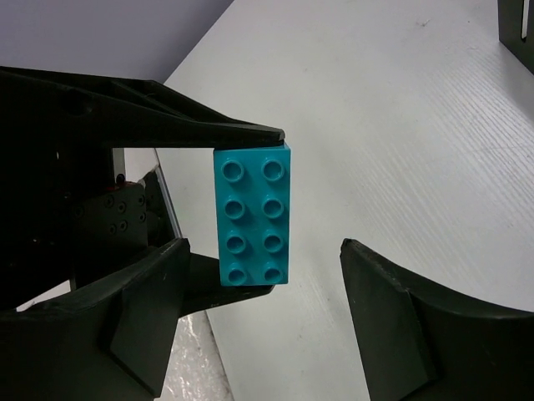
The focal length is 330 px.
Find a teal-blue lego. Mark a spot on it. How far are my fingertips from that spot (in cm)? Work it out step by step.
Where the fingertips would meet: pixel (264, 245), depth ≈ 14.9 cm
Teal-blue lego: pixel (253, 177), depth ≈ 13.6 cm
Forward = object depth − fingertip depth = 13.6 − 14.9 = -1.3 cm
Right of the fingertips ≈ -0.5 cm
Down from the fingertips ≈ -3.0 cm
Total distance = √(forward² + right² + down²) = √((-1.3)² + (-0.5)² + (-3.0)²) = 3.3 cm
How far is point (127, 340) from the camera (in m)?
0.09
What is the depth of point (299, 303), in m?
0.37
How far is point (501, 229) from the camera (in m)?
0.27
